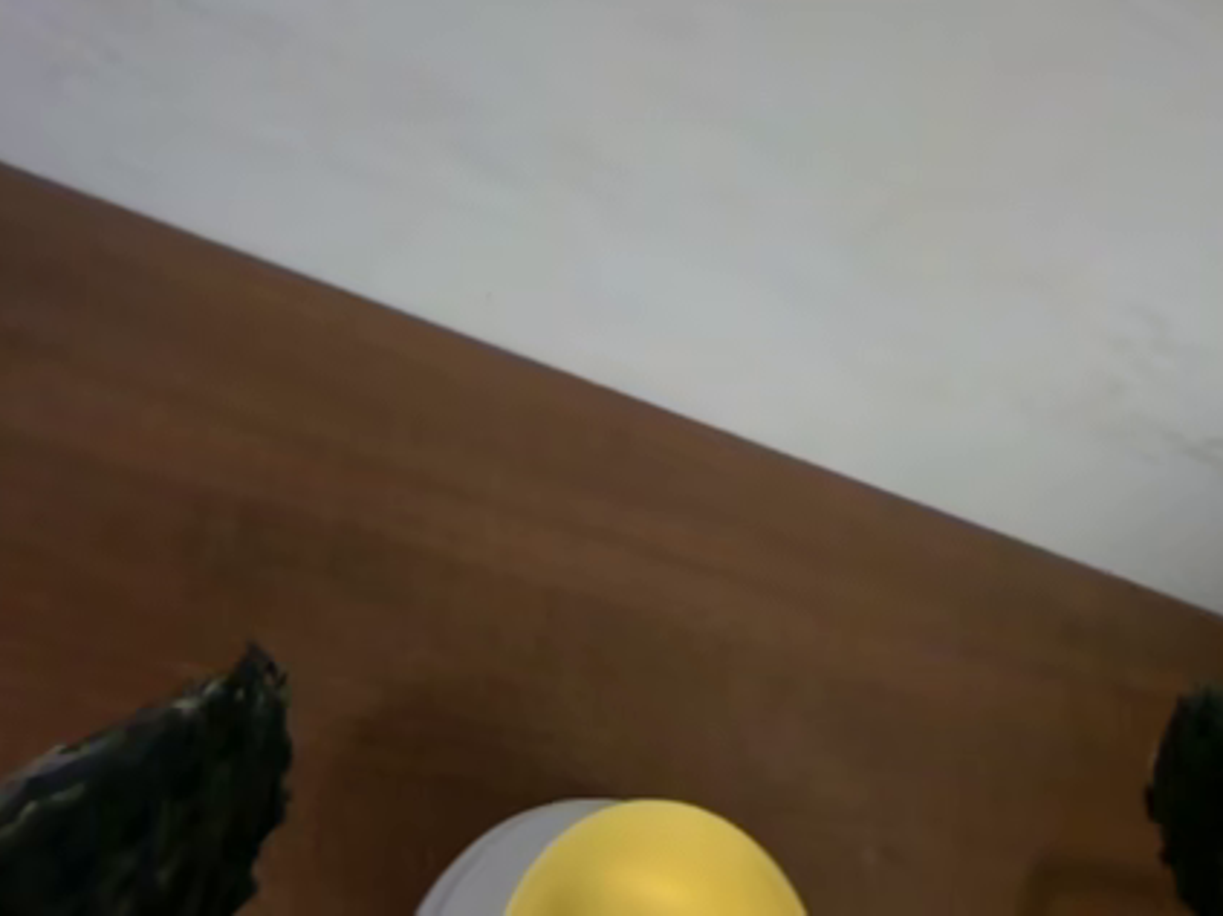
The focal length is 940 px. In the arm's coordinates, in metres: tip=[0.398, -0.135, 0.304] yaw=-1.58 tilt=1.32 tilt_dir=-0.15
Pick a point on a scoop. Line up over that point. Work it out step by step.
Scoop: at (651, 865)
Where the gripper would land: below the image
Gap right in the image ≈ 0.099 m
Gap up in the image ≈ 0.088 m
Image right, in the arm's axes = (cos(yaw), sin(yaw)) = (cos(-1.58), sin(-1.58)) = (-0.009, -1.000)
Image up, in the arm's axes = (-sin(yaw), cos(yaw)) = (1.000, -0.009)
Move = gap right · image right + gap up · image up = 0.099 · (-0.009, -1.000) + 0.088 · (1.000, -0.009) = (0.087, -0.100) m
Goal = tip + move = (0.398, -0.135) + (0.087, -0.100) = (0.485, -0.235) m
Length of the move = √(0.087² + (-0.100)²) = 0.133 m
Lined up to begin with (within 0.02 m)? 0.133 ≥ 0.02, so no
